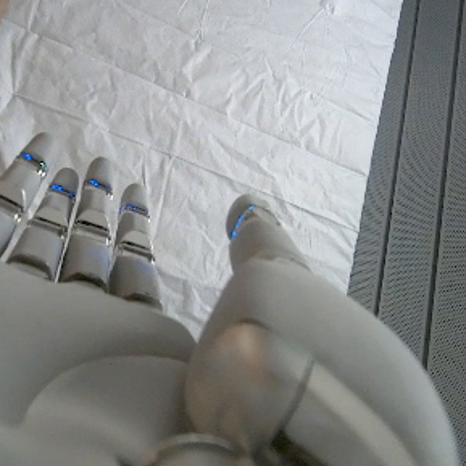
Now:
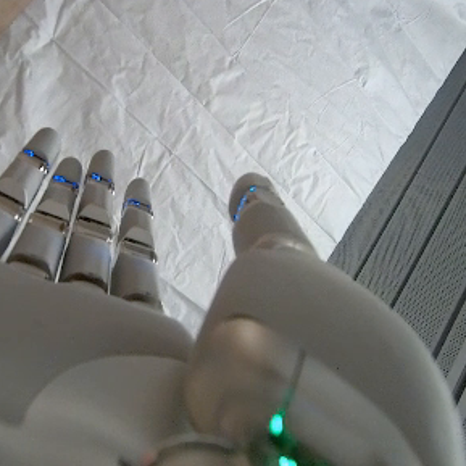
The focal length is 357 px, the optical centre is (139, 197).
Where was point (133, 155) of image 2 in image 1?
[133, 174]
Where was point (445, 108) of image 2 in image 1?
[412, 6]
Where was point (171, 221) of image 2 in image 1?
[193, 221]
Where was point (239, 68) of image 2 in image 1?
[206, 45]
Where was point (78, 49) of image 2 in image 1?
[43, 93]
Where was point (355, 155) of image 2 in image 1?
[351, 82]
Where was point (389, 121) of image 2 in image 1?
[371, 36]
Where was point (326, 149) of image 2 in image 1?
[320, 87]
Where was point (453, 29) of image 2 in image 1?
out of view
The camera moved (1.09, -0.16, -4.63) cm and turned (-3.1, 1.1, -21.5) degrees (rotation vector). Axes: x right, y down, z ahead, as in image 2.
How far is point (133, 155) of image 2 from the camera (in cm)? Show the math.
Match in image 1: (133, 174)
Lens distortion: small
With the camera's turn undone = (133, 174) rotated by (3.1, -1.1, 21.5) degrees = (139, 153)
Parallax in x = 139 - 133 = 6 px, too small to triangulate
Estimated depth ≈ 68.7 cm
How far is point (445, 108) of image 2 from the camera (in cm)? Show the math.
Match in image 1: (412, 6)
Lens distortion: small, but non-square pixels can throw off triangulation
Estimated depth ≈ 185.6 cm
